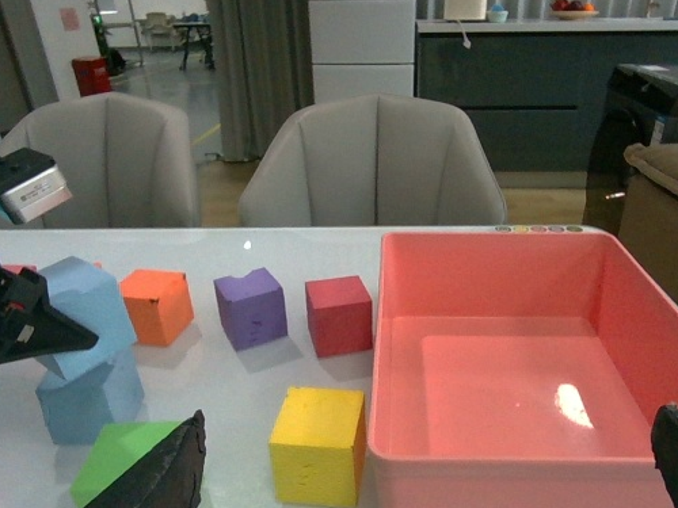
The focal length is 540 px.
<question>Find the depth of the steel blue block at (91, 394). A rough figure will do. Tell me briefly.</question>
<answer>43 centimetres from the camera.</answer>
<question>lateral delta fingertips to the steel blue block at (91, 394)
A rough figure will do. Tell me briefly.</question>
<answer>Maybe 23 centimetres left.</answer>
